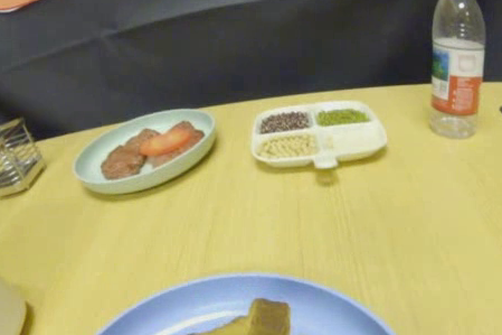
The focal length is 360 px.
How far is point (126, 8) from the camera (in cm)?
58.0
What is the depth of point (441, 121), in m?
0.400
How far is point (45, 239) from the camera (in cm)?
34.5
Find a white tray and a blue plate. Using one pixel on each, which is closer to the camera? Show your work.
White tray: pixel (348, 142), depth ≈ 39.8 cm
Blue plate: pixel (204, 301), depth ≈ 22.5 cm
Depths: 22.5 < 39.8
Closer: blue plate
